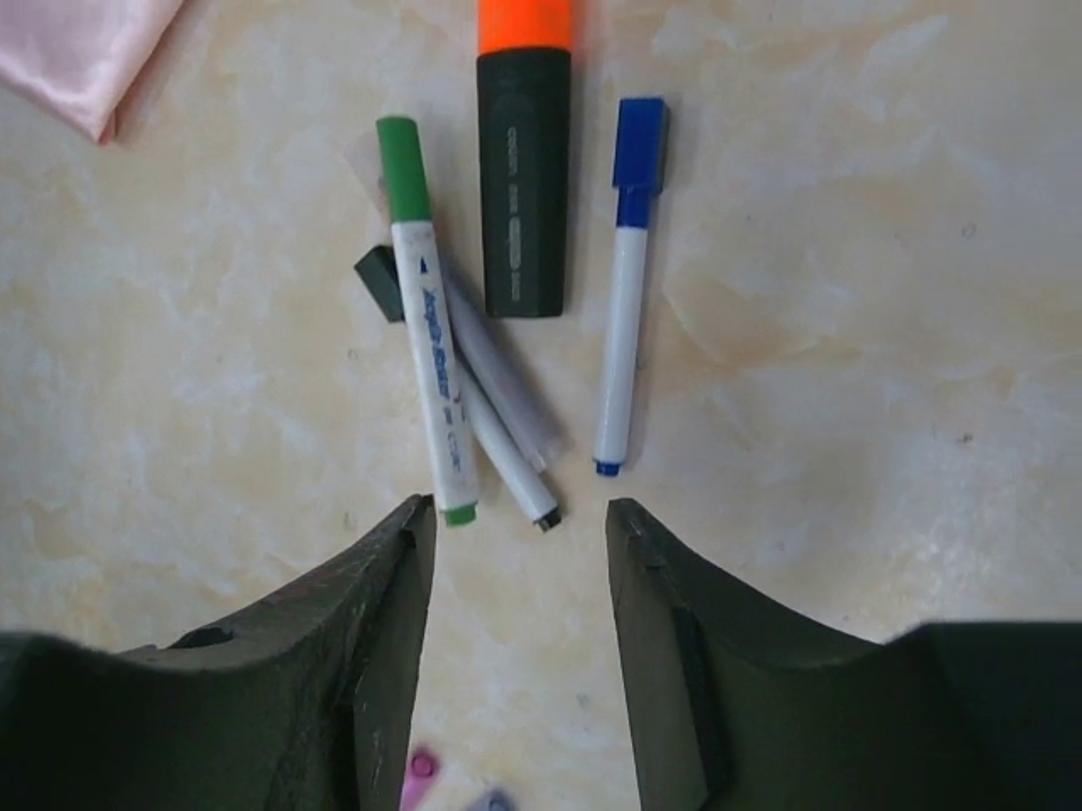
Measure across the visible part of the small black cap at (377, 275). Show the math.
True size ≈ 2.2 cm
Opposite edges: (372, 250), (387, 319)
Size in the image = √((387 - 372)² + (319 - 250)²) = 71 px
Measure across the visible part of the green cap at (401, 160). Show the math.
True size ≈ 2.9 cm
Opposite edges: (394, 117), (412, 221)
Size in the image = √((412 - 394)² + (221 - 117)²) = 106 px
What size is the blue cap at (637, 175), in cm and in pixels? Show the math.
True size ≈ 3.2 cm
Opposite edges: (633, 227), (645, 99)
Size in the image = √((645 - 633)² + (227 - 99)²) = 129 px
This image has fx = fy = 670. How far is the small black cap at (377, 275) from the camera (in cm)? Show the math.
Depth = focal length × true size / size in the image = 670 × 2.2 / 71 = 20.8 cm
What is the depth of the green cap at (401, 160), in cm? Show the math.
Depth = focal length × true size / size in the image = 670 × 2.9 / 106 = 18.3 cm
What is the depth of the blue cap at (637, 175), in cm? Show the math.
Depth = focal length × true size / size in the image = 670 × 3.2 / 129 = 16.6 cm
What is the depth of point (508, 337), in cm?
20.8
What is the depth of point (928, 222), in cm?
16.2
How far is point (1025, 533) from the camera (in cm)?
16.4
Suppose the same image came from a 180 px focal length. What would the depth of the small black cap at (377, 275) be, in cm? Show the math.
Depth = focal length × true size / size in the image = 180 × 2.2 / 71 = 5.6 cm
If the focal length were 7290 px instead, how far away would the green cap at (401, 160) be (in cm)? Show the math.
Depth = focal length × true size / size in the image = 7290 × 2.9 / 106 = 199.4 cm
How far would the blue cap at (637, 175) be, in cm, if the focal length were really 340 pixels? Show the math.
Depth = focal length × true size / size in the image = 340 × 3.2 / 129 = 8.4 cm
